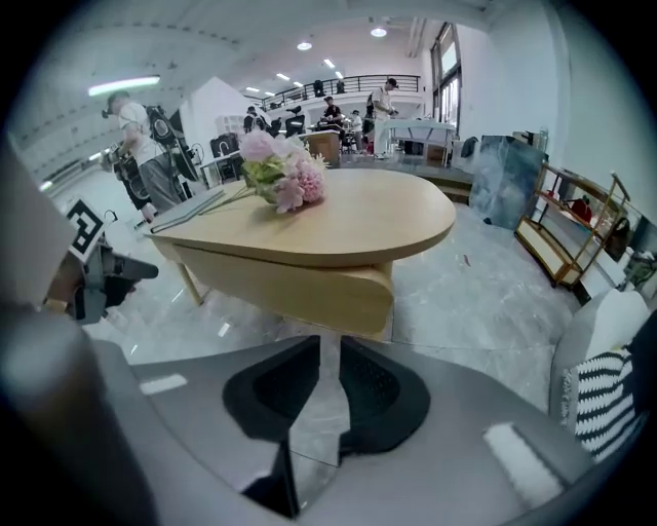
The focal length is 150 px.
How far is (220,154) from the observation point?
2630 mm

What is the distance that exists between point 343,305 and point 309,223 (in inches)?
3.91

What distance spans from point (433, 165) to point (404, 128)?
850 millimetres

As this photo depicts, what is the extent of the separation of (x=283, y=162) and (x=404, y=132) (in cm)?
331.0

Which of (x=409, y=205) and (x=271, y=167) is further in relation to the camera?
(x=409, y=205)

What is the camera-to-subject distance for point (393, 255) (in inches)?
5.11

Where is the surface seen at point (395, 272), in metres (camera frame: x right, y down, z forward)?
(0.316, 0.064, 0.707)

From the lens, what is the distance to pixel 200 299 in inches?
24.72

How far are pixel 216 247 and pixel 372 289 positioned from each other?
19.1cm

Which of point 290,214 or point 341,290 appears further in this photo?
point 290,214

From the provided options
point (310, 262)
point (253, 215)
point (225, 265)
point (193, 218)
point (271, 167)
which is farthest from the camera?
point (193, 218)

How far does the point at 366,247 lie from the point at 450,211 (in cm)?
15.7

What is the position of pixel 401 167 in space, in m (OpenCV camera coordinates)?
(1.068, -1.361, 1.974)

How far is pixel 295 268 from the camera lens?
14.6 cm

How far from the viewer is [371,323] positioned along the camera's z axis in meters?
0.167

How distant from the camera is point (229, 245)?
15.7 cm

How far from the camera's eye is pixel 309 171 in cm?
19.8

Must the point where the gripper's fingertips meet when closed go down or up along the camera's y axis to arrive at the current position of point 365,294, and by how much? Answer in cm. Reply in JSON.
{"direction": "up", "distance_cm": 2.1}

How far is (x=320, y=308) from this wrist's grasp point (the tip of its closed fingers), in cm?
7.3

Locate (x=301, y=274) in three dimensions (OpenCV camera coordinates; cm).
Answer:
(-2.8, 1.5, 14.8)

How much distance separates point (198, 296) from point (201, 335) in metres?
0.209

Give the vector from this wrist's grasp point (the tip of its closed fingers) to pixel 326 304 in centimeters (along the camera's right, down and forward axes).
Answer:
(0.4, -0.2, 6.2)

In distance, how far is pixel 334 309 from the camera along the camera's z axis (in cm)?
17.2

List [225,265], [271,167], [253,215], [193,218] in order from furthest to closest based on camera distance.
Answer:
[193,218] > [253,215] > [225,265] > [271,167]

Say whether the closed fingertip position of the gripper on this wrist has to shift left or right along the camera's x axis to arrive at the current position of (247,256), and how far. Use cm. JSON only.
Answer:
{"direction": "left", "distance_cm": 8.2}

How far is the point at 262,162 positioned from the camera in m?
0.159

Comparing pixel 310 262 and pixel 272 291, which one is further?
pixel 272 291
